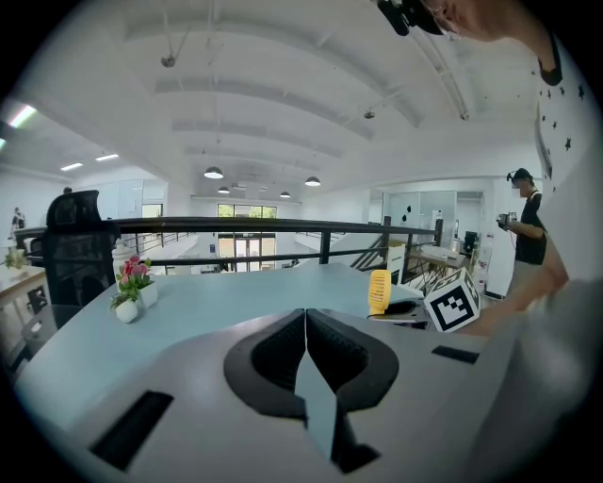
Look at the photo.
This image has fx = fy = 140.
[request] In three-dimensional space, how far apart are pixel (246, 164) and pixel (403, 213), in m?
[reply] 6.07
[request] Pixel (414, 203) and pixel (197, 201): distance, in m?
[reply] 8.37
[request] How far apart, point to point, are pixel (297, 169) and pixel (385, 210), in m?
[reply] 3.85
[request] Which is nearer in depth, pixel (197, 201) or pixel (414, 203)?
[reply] pixel (414, 203)
